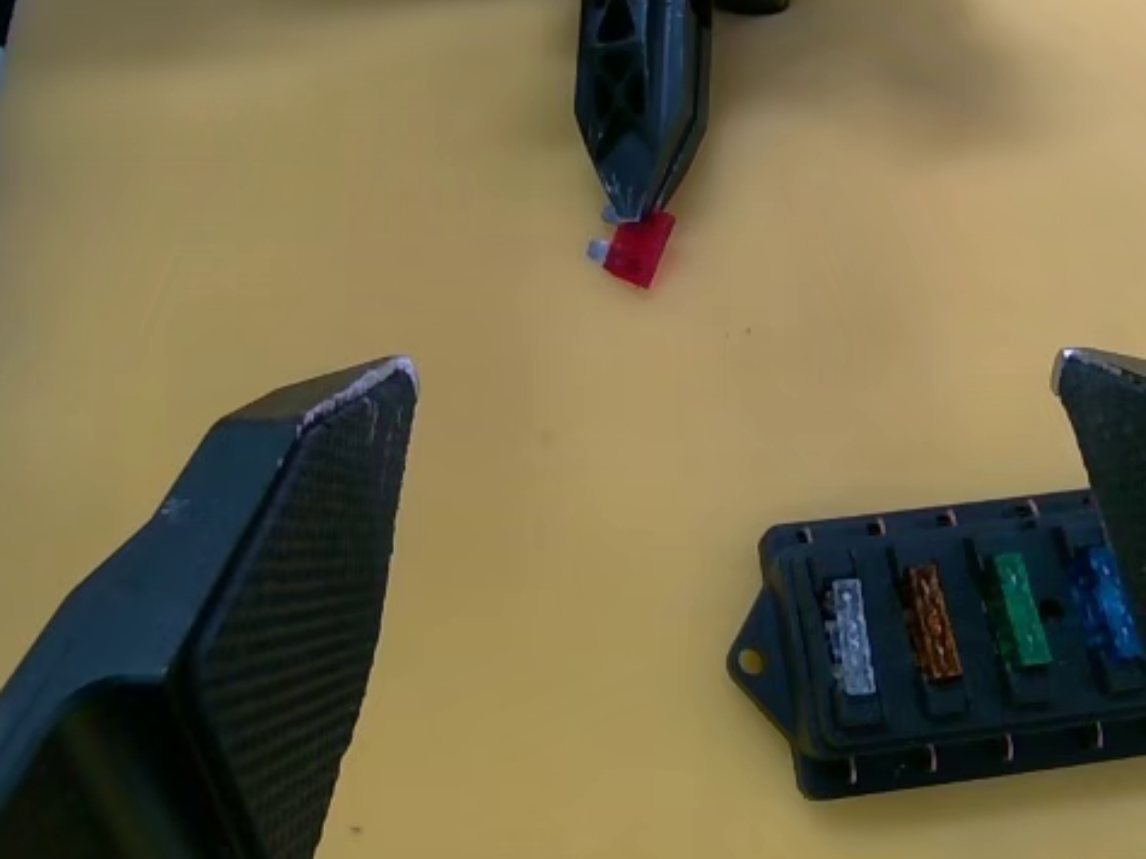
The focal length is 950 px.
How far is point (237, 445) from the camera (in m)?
0.072
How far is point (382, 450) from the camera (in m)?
0.093
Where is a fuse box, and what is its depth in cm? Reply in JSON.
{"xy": [980, 633], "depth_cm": 17.1}
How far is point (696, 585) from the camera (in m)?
0.196
